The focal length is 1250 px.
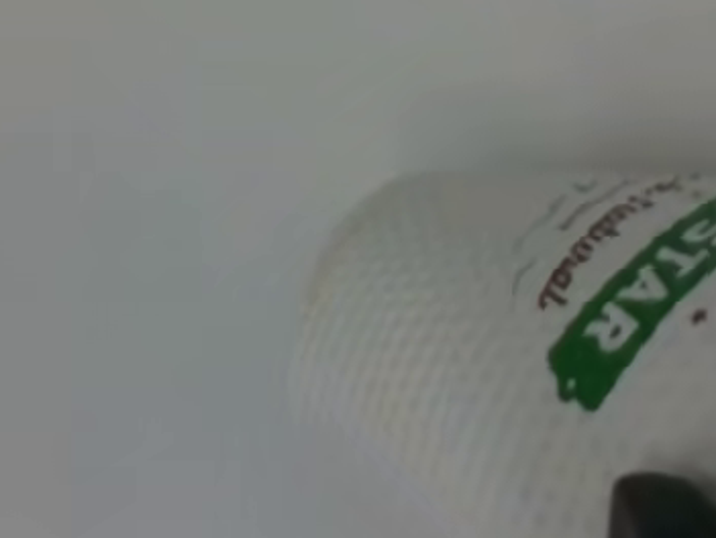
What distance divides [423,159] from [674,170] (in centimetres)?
5.4

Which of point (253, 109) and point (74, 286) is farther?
point (74, 286)

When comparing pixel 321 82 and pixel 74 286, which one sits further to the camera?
pixel 74 286

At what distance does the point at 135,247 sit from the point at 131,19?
0.057 m

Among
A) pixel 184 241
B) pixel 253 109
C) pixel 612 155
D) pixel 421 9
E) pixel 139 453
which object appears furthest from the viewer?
pixel 139 453

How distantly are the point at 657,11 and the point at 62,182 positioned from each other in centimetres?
17.4

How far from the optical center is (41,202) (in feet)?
1.113

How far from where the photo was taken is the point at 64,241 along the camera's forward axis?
0.335 m

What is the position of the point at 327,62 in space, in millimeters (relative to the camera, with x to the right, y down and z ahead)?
(-7, -44, 267)

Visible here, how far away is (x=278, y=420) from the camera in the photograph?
0.291m

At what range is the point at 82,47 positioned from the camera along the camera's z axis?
0.319 m

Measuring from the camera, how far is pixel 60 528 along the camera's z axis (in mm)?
353

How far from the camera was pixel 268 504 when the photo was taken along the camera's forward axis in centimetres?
29.7

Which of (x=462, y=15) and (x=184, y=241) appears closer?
(x=462, y=15)

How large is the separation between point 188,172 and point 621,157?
4.52 inches

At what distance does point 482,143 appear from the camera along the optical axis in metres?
0.245

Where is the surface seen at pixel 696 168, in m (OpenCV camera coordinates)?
(0.058, -0.017, 0.218)

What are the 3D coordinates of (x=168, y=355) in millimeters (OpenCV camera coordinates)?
(-48, 22, 313)

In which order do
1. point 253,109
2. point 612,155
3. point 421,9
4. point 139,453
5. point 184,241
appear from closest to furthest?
point 612,155, point 421,9, point 253,109, point 184,241, point 139,453

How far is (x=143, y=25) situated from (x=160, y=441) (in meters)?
0.105

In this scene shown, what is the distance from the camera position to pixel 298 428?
0.942ft

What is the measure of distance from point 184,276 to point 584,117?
0.117 m

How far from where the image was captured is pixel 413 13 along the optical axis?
9.89 inches
